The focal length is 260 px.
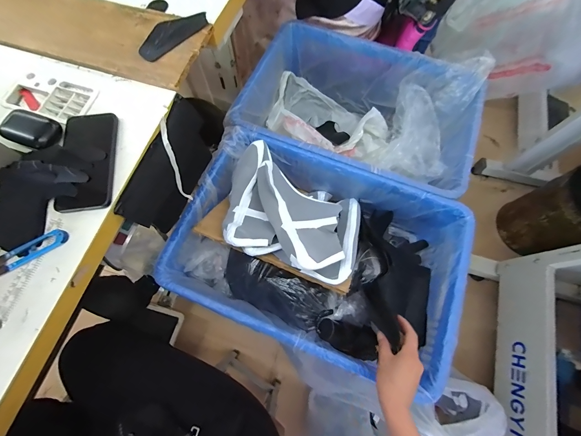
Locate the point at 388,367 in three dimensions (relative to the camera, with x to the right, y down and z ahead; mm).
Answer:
(156, 239, 411)

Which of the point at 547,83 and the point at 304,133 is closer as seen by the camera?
the point at 304,133

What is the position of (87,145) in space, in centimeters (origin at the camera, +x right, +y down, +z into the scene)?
(-31.8, -11.4, 40.3)

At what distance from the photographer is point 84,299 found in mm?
493

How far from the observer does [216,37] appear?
521mm

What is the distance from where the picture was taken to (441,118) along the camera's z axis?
29.06 inches

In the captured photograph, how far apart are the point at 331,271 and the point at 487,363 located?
3.055 ft

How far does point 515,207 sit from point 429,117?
2.429ft

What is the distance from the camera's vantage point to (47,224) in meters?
0.370

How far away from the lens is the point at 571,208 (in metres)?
0.866

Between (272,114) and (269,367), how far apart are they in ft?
3.038

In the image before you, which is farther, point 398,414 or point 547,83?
point 547,83

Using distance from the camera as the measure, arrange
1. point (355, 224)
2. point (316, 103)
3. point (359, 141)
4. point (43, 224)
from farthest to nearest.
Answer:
point (316, 103) → point (359, 141) → point (355, 224) → point (43, 224)

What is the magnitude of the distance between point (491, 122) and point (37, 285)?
183.6 centimetres

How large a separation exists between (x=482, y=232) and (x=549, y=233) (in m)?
0.374

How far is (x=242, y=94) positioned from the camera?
674 mm

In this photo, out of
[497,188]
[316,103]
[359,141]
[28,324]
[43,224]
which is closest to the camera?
[28,324]

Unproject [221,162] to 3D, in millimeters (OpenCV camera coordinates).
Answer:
(-165, -134, 612)

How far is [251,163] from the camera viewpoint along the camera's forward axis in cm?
61.9

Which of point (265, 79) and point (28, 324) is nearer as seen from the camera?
point (28, 324)

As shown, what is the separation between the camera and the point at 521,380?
2.465 ft

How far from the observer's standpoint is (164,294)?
100.2 centimetres

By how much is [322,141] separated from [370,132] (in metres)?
0.187
